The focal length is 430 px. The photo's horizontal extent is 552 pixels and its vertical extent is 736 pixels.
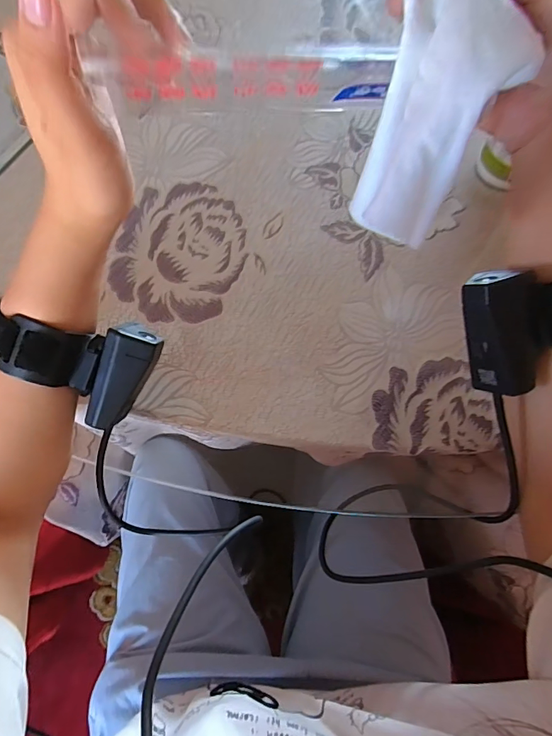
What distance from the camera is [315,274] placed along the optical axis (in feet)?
1.26

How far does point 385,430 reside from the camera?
338 millimetres

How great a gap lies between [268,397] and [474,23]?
0.776 feet

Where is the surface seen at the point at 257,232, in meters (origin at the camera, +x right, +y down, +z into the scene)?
(-0.018, -0.121, 0.400)

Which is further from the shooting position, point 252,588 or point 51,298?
point 252,588

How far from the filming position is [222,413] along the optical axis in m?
0.33

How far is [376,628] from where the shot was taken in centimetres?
51.4

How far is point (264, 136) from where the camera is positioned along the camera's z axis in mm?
443

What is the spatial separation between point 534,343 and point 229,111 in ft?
1.22

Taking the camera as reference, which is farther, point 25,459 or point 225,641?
point 225,641

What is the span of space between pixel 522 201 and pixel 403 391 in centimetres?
15.2

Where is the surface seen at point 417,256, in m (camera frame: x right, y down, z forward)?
(0.127, -0.099, 0.403)

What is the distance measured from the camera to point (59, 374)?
0.849 ft

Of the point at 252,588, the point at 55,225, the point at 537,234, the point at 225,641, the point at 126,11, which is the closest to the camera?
the point at 126,11

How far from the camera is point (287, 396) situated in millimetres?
341

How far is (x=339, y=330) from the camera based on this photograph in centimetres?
36.8

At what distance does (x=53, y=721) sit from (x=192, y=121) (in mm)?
1072

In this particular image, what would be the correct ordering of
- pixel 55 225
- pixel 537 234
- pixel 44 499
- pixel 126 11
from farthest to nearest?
1. pixel 44 499
2. pixel 537 234
3. pixel 55 225
4. pixel 126 11

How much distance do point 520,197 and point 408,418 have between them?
0.538 feet

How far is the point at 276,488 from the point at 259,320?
67.3cm

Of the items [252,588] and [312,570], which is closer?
[312,570]

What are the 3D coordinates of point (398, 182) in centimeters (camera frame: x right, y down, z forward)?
(5.4, -8.0, 19.9)

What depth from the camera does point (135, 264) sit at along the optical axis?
1.233 ft
